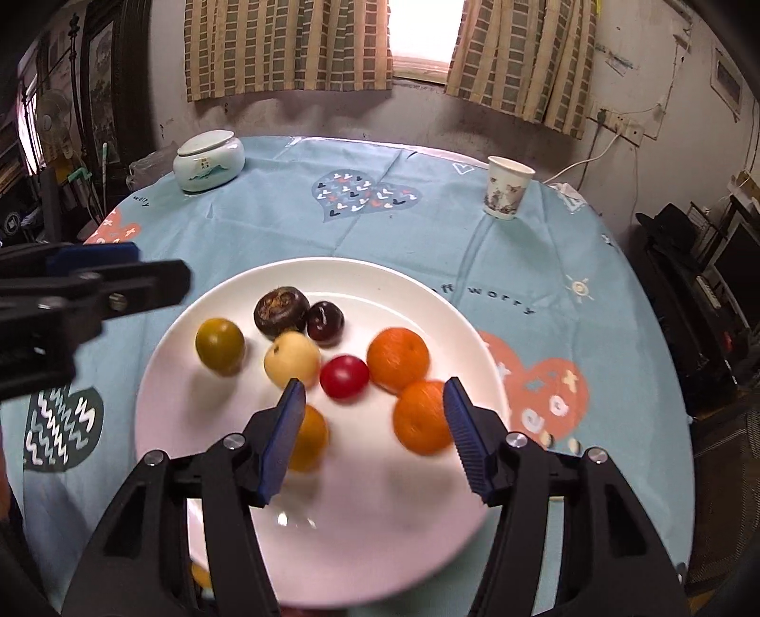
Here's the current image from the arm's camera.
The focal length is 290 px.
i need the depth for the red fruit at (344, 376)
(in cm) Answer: 18.3 cm.
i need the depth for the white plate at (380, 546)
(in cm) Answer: 13.0 cm.
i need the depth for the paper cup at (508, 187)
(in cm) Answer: 35.5 cm.
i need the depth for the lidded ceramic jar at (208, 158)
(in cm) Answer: 37.0 cm.
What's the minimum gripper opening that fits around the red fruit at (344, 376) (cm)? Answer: 3.1 cm.
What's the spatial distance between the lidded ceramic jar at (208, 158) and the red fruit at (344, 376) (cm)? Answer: 42.6 cm.
